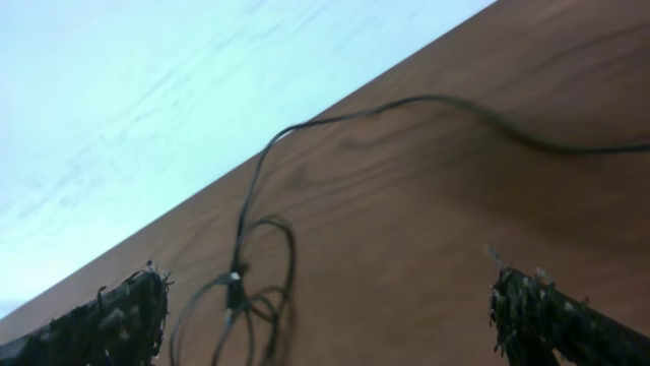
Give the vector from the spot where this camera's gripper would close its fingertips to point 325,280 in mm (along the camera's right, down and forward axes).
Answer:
(4, 61, 224)

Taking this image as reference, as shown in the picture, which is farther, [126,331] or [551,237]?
[551,237]

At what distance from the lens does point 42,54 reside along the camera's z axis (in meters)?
0.315

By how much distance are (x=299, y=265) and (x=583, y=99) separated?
291 millimetres

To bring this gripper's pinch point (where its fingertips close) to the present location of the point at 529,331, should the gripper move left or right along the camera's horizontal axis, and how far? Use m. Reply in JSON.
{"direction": "right", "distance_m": 0.047}

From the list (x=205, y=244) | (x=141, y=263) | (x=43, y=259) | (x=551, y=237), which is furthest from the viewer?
(x=43, y=259)

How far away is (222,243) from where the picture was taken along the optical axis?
1.399 ft

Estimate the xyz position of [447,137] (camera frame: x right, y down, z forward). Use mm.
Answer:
(119, -41, 313)

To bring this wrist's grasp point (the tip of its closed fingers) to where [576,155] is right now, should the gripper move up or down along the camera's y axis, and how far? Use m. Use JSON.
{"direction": "up", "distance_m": 0.055}

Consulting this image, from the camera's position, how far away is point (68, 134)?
389 millimetres

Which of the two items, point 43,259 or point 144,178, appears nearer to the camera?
point 144,178

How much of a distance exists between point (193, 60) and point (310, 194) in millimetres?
191

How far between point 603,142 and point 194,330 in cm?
43.7

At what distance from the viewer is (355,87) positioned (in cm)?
41.1

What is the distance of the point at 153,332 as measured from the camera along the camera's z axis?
0.295 ft

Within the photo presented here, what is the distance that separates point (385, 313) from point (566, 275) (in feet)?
0.433

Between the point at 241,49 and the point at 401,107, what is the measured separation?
7.17 inches

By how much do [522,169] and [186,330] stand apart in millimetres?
398

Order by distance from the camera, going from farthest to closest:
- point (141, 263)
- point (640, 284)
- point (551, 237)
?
point (141, 263) > point (551, 237) > point (640, 284)

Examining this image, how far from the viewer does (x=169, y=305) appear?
1.419 feet

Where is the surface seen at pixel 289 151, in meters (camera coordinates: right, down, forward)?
(-0.042, -0.038, 0.431)

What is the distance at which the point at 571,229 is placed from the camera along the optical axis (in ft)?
0.746

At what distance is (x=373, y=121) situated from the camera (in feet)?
1.227

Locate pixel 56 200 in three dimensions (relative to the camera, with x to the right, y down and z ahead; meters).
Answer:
(-0.383, 0.028, 0.470)

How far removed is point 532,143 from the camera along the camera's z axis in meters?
0.266

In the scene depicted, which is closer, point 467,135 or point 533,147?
point 533,147

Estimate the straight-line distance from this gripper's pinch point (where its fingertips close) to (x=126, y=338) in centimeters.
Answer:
5.0
